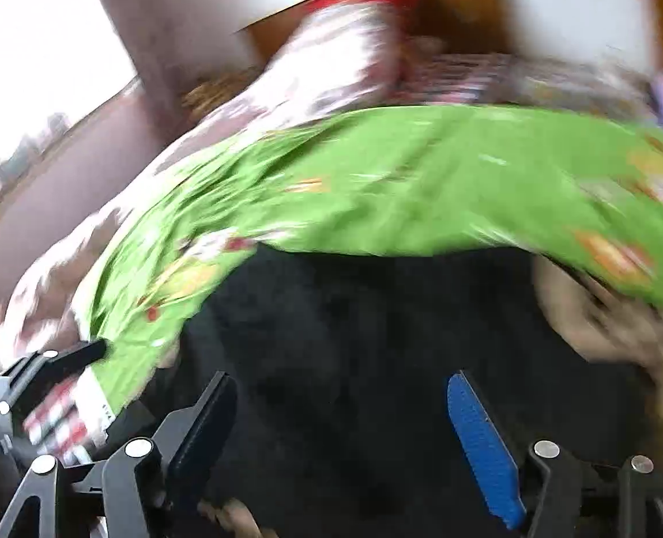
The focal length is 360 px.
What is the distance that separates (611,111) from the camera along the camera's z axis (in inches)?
30.33

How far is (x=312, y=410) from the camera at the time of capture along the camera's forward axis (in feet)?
0.596

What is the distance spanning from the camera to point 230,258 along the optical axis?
366 mm

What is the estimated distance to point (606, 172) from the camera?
261mm

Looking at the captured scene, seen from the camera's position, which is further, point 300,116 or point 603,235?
point 300,116

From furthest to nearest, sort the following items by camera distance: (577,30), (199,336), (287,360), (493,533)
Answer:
1. (577,30)
2. (199,336)
3. (287,360)
4. (493,533)

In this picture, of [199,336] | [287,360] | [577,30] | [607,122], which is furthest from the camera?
[577,30]

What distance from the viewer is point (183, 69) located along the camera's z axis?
202.8 cm

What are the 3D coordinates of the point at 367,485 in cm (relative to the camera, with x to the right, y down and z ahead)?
(1.6, 9.7, 13.9)

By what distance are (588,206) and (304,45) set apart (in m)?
1.432

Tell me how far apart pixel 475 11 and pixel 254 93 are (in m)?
1.040

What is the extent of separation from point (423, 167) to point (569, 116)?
0.737ft

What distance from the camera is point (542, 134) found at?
0.339 meters

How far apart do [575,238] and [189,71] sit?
2574 mm

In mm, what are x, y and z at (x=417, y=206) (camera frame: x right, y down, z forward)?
(77, -57, 313)

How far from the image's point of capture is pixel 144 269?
1.428 feet

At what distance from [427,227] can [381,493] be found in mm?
214

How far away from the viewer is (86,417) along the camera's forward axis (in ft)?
0.892

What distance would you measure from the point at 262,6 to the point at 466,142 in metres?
1.944

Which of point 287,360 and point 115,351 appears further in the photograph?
point 115,351

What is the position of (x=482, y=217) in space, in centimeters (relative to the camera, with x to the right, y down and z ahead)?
(12.5, -4.4, 27.7)

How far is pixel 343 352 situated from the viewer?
20.7 cm
